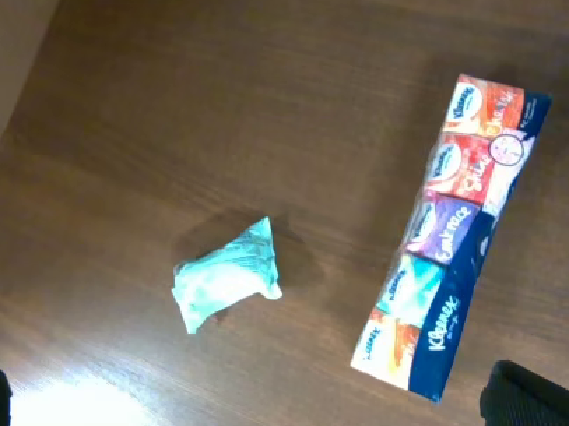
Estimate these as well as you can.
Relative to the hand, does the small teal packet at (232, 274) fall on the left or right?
left
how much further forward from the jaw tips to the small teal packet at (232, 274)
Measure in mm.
298
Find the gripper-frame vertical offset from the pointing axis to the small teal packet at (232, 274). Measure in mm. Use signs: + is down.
157
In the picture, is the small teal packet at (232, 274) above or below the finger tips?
above
